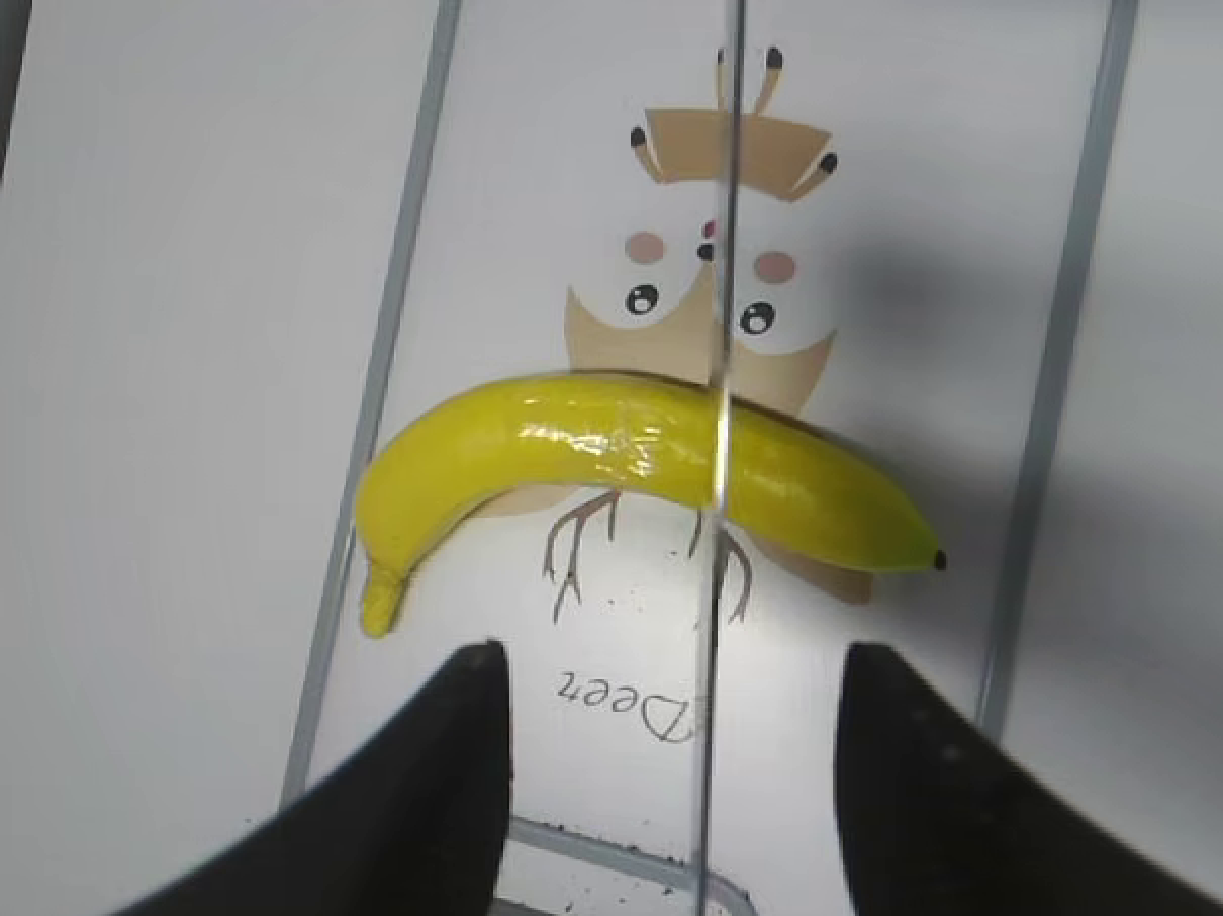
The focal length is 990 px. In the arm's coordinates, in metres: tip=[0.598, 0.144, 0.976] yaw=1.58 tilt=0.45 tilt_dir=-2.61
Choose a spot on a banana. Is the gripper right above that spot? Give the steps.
Banana: pixel (627, 433)
Where the gripper would land: (803, 574)
Offset right in the image ≈ -0.047 m
Offset up in the image ≈ 0.041 m
Image right, in the arm's axes = (cos(yaw), sin(yaw)) = (cos(1.58), sin(1.58)) = (-0.009, 1.000)
Image up, in the arm's axes = (-sin(yaw), cos(yaw)) = (-1.000, -0.009)
Move = offset right × image right + offset up × image up = -0.047 × (-0.009, 1.000) + 0.041 × (-1.000, -0.009) = (-0.041, -0.047) m
Target = tip + move = (0.598, 0.144) + (-0.041, -0.047) = (0.557, 0.097) m
Distance to move = √((-0.041)² + (-0.047)²) = 0.062 m
Lined up (within 0.02 m)? 0.062 ≥ 0.02, so no
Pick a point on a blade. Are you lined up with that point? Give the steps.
Blade: pixel (734, 45)
Where the gripper would land: (803, 574)
Offset right in the image ≈ -0.023 m
Offset up in the image ≈ 0.166 m
Image right, in the arm's axes = (cos(yaw), sin(yaw)) = (cos(1.58), sin(1.58)) = (-0.009, 1.000)
Image up, in the arm's axes = (-sin(yaw), cos(yaw)) = (-1.000, -0.009)
Move = offset right × image right + offset up × image up = -0.023 × (-0.009, 1.000) + 0.166 × (-1.000, -0.009) = (-0.166, -0.024) m
Target = tip + move = (0.598, 0.144) + (-0.166, -0.024) = (0.432, 0.120) m
Distance to move = √((-0.166)² + (-0.024)²) = 0.168 m
Lined up (within 0.02 m)? 0.168 ≥ 0.02, so no
